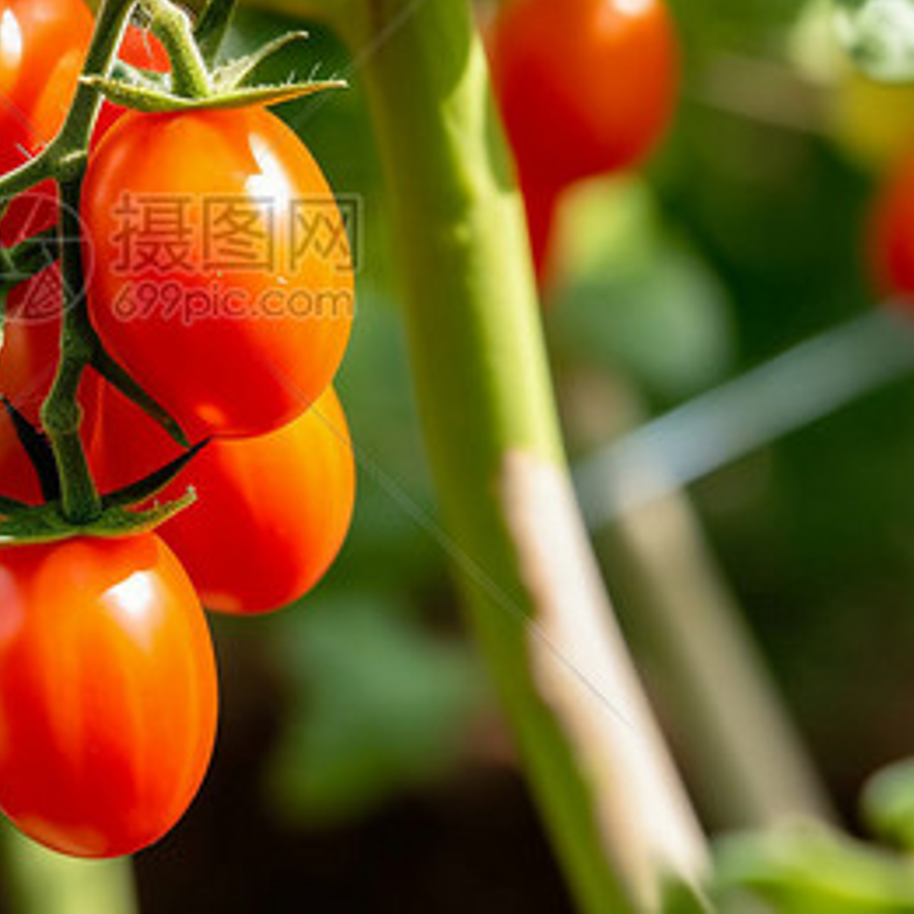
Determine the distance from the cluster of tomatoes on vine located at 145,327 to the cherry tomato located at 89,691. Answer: Roughly 4.3 cm
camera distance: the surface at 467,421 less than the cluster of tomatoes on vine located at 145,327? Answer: No
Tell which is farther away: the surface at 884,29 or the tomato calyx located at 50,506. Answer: The surface at 884,29
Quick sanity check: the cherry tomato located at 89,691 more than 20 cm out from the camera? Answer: Yes
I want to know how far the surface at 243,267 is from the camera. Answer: Roughly 29.5 cm
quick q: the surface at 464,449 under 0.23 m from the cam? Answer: No
